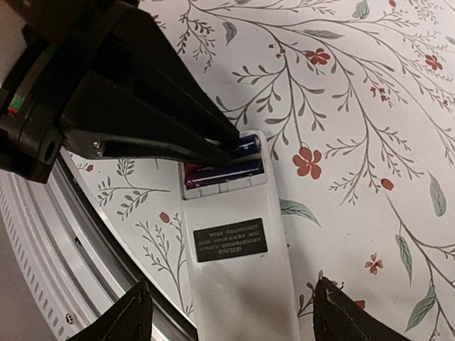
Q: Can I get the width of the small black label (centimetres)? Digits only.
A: 1.7
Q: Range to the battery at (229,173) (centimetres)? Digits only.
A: 12.8
